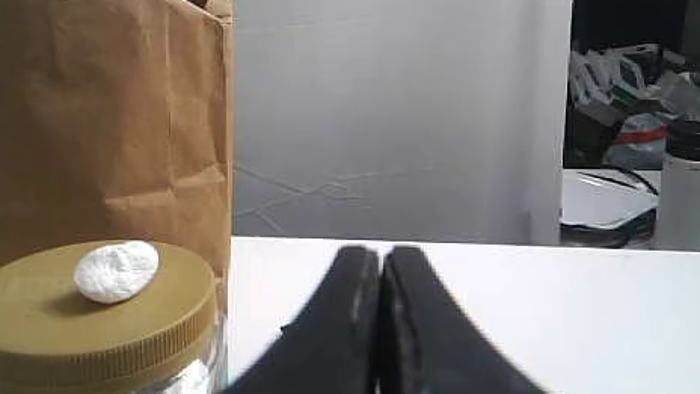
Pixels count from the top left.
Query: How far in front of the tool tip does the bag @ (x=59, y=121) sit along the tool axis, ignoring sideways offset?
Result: Something like 300 mm.
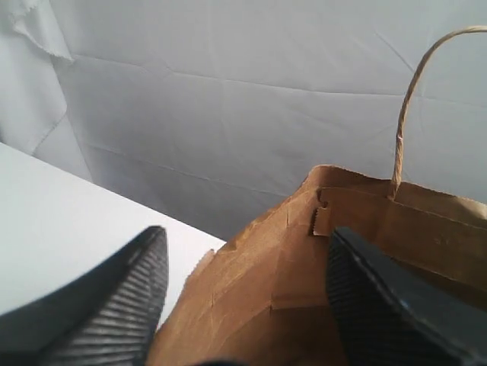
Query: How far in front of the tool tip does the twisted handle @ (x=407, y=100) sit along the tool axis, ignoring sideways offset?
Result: Something like 126 mm.
